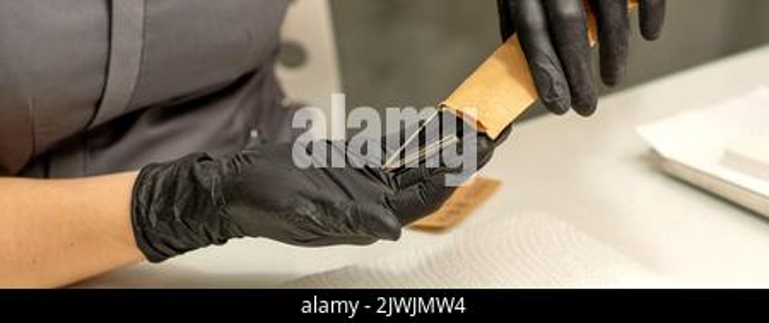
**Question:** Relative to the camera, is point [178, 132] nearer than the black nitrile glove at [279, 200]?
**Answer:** No

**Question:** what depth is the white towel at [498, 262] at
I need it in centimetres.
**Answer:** 78.2 centimetres

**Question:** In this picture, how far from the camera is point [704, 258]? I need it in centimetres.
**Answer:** 78.3 centimetres

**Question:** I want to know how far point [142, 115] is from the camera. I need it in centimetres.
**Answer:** 90.5 centimetres

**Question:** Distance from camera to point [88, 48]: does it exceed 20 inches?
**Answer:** Yes

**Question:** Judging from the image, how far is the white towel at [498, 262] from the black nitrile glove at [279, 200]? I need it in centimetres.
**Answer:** 15.2 centimetres

